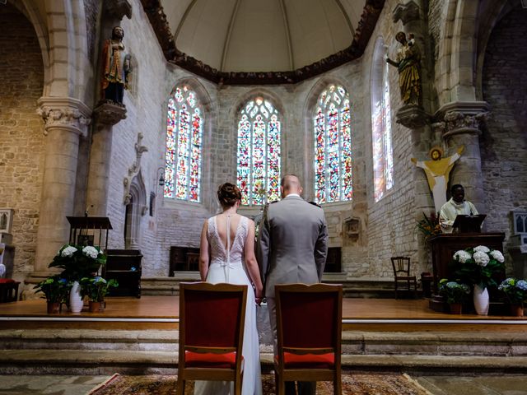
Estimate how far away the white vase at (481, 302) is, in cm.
576.6
